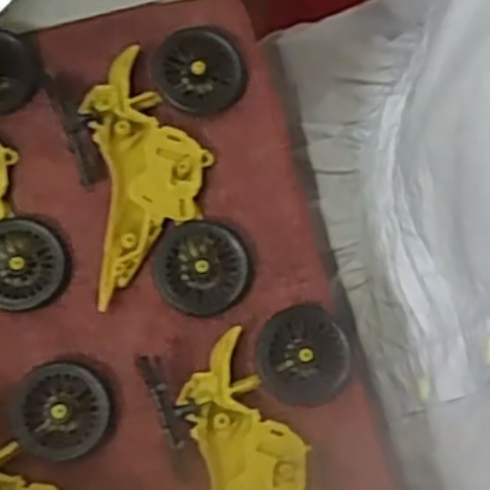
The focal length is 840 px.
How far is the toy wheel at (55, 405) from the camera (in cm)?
32.3
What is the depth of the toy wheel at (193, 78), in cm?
35.5
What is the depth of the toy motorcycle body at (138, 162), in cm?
34.4
